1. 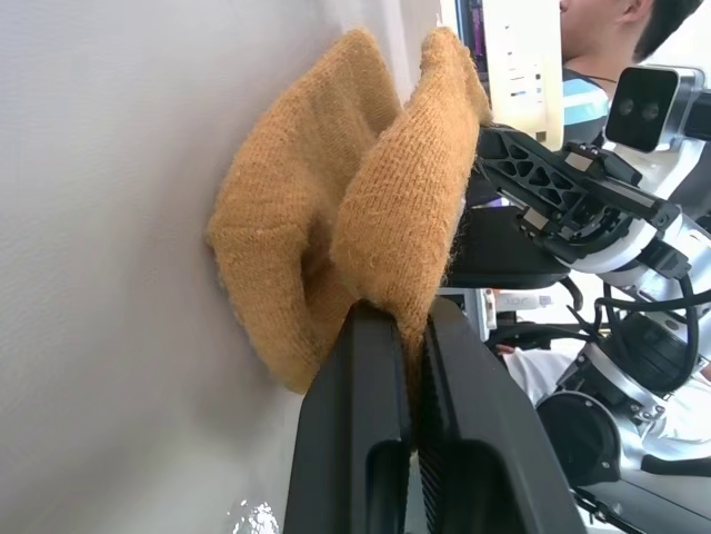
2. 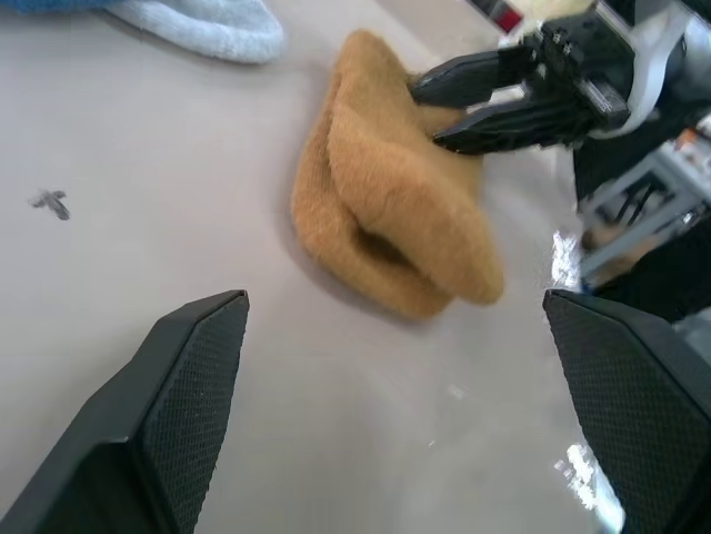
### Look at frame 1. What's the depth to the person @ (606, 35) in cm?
82.1

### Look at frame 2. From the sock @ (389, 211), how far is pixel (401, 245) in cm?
1.2

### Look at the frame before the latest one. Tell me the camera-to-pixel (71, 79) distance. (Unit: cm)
6.8

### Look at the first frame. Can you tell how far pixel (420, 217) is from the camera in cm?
8.0

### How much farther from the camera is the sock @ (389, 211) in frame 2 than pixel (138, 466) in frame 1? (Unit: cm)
6.0

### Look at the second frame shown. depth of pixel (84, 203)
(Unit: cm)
11.0

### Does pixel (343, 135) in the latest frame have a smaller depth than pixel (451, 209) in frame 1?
no

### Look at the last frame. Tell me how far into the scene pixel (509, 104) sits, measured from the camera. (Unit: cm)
21.3

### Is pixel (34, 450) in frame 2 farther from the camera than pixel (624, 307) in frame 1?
no

